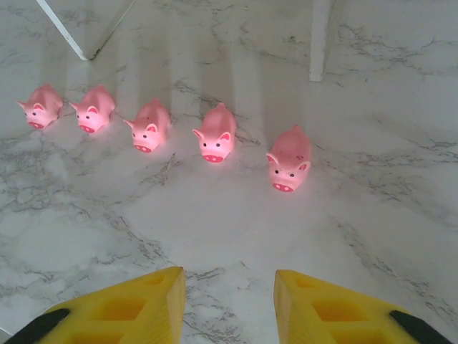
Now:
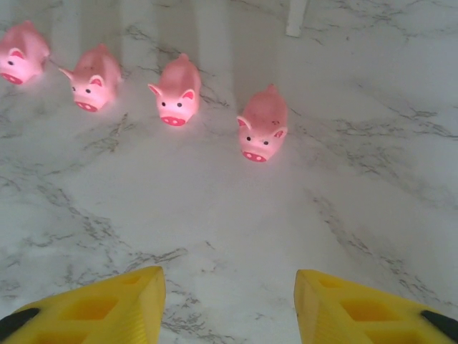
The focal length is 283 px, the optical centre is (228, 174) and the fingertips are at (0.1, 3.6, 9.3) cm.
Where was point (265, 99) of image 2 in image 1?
[290, 137]
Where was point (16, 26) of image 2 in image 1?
[92, 89]
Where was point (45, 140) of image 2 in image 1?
[110, 176]
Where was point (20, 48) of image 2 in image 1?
[95, 105]
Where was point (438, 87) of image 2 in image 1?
[456, 119]
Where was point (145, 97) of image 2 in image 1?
[190, 139]
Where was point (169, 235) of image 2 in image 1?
[209, 256]
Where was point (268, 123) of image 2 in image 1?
[293, 158]
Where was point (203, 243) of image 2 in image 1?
[238, 263]
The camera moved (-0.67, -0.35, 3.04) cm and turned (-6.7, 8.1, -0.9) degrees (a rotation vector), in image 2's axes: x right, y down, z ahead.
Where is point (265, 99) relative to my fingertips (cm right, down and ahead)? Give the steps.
Same point in image 1: (290, 137)
Lens distortion: small
Corrected for the turn = (290, 137) rotated by (6.7, -8.1, 0.9) degrees = (251, 104)
Shift in x = 251 − 265 = -14 px
Pixels from centre = 251 − 228 = 23 px
Depth = (focal length × move right − pixels from centre × move ahead) ÷ shift = (283 × (-0.67) − 23 × 3.04) ÷ (-14) = (-189.61 − 69.92) ÷ (-14) = -259.53 ÷ (-14) = 18.5 cm
Right of the camera = (x − centre x) × depth ÷ focal length = (265 − 228) × 18.5 ÷ 283 = 2.4 cm
Down from the camera = (y − centre y) × depth ÷ focal length = (99 − 174) × 18.5 ÷ 283 = -4.9 cm
From the fingertips = (right, down, depth) − fingertips = (2.4, -4.9, 18.5) − (0.1, 3.6, 9.3) = (2.3, -8.5, 9.2) cm
Would the fingertips close on that exact spot? no
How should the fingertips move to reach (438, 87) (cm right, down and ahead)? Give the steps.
Same point in image 1: (456, 119)
Lens distortion: small
Corrected for the turn = (456, 119) rotated by (6.7, -8.1, 0.9) degrees = (402, 94)
Shift in x = 402 − 438 = -36 px
Pixels from centre = 402 − 228 = 174 px
Depth = (focal length × move right − pixels from centre × move ahead) ÷ shift = (283 × (-0.67) − 174 × 3.04) ÷ (-36) = (-189.61 − 528.96) ÷ (-36) = -718.57 ÷ (-36) = 20.0 cm
Right of the camera ≈ 15.0 cm
Down from the camera ≈ -6.3 cm
From the fingertips = (right, down, depth) − fingertips = (15.0, -6.3, 20.0) − (0.1, 3.6, 9.3) = (14.9, -9.9, 10.7) cm
Would the fingertips close on that exact spot? no
